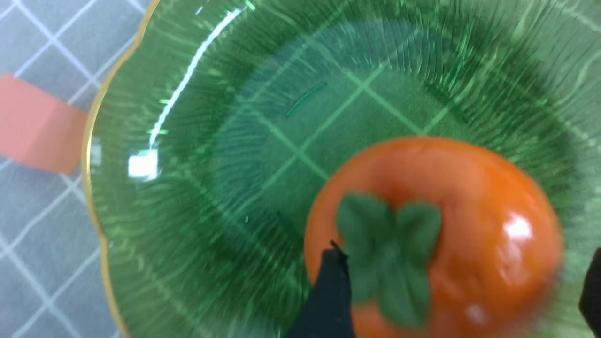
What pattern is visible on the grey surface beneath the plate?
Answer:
The grey surface bears a grid of pale crossing lines.
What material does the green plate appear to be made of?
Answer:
Translucent green glass
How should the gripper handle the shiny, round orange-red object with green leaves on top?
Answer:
It should grasp the object gently around its rounded sides, as the glossy surface may be slippery.
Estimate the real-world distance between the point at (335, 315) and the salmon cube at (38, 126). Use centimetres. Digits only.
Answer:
18.9
